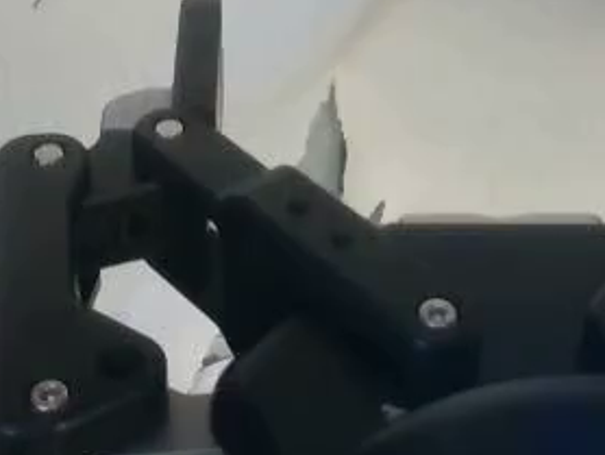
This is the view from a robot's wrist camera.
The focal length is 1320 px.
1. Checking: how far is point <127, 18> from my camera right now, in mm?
639 millimetres
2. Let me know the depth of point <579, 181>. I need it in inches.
29.5 inches
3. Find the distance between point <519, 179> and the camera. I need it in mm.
745 millimetres
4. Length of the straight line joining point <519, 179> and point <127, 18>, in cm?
24.4 centimetres
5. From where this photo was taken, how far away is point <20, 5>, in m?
0.630 metres
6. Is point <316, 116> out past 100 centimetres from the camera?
no
